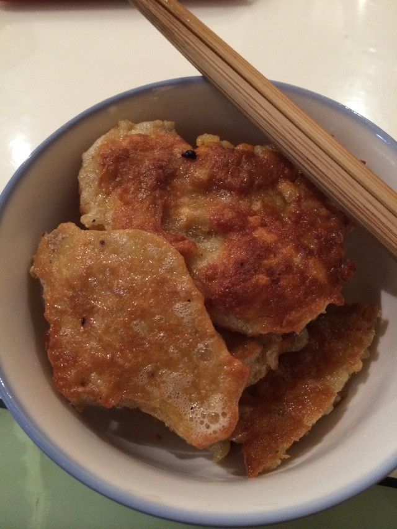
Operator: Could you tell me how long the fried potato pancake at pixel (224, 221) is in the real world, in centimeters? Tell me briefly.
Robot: around 10.2 centimeters
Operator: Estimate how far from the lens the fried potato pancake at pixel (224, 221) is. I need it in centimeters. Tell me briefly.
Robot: Estimated at 23.3 centimeters.
